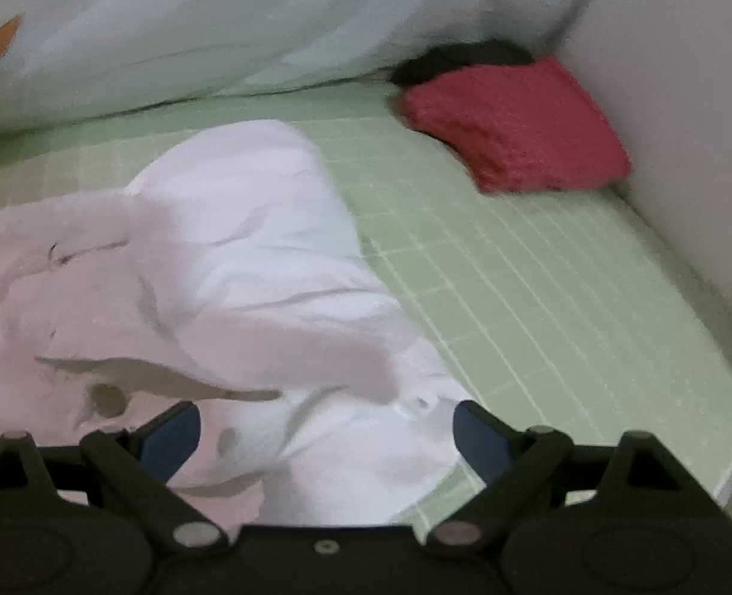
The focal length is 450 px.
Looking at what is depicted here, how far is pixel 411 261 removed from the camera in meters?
0.382

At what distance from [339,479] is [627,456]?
0.545 feet

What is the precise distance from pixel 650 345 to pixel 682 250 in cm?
22.4

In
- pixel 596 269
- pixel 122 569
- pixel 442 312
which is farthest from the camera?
pixel 596 269

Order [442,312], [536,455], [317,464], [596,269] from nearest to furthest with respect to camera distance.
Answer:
1. [536,455]
2. [317,464]
3. [442,312]
4. [596,269]

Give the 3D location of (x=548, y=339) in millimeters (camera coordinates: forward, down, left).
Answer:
(353, 34, -154)

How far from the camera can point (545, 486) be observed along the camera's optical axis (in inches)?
2.83

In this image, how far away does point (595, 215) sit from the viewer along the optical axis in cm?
52.7

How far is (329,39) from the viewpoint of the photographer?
1.499 ft

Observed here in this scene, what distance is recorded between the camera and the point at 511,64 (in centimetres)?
59.9

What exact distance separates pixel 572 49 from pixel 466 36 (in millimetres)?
169

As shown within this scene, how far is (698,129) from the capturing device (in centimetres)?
43.5

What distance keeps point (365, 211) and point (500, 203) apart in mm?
167

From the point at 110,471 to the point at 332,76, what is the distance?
552 mm

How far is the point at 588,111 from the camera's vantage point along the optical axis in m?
0.543

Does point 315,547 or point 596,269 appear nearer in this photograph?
point 315,547

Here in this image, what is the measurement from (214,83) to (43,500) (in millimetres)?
477

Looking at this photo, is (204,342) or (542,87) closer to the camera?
(204,342)

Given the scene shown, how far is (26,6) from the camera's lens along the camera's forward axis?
0.733ft

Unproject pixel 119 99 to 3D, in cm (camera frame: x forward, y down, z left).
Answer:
(37.0, -20.2, 24.5)

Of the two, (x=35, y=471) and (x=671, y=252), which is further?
(x=671, y=252)

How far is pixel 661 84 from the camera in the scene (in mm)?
455

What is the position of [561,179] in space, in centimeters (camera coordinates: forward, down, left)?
(49.8, -14.2, -24.1)
